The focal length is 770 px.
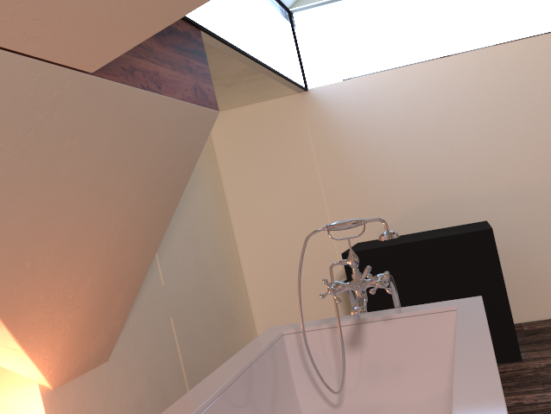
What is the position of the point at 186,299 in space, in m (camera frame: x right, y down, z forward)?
(-0.54, 0.56, 4.59)

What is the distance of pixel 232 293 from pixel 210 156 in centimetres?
103

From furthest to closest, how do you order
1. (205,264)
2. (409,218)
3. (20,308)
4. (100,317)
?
1. (409,218)
2. (205,264)
3. (100,317)
4. (20,308)

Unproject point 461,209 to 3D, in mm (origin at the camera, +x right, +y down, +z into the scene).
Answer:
(1312, 20, 5449)

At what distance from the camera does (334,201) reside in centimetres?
565

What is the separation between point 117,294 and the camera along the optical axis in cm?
317

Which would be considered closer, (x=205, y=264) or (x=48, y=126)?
(x=48, y=126)

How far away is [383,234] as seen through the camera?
8.24 ft

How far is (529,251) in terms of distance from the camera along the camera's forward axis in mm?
5357

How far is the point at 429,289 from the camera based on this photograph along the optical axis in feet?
14.5

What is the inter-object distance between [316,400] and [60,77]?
1.44 m

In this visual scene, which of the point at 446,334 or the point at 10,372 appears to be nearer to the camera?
the point at 446,334

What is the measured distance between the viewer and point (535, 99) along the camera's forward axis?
17.4 ft

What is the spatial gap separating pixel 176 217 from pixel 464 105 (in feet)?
7.18

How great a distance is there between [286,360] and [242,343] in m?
2.77

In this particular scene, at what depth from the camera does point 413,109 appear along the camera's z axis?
18.1ft

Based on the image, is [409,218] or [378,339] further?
[409,218]

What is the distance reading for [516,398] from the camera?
3.66m

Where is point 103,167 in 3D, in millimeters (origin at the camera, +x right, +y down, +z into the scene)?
(-559, -129, 2469)

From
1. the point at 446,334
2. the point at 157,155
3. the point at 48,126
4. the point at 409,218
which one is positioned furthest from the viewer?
the point at 409,218

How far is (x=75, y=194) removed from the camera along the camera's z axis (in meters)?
2.37

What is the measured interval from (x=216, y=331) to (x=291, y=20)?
7.74ft

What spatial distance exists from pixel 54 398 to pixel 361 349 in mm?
1252
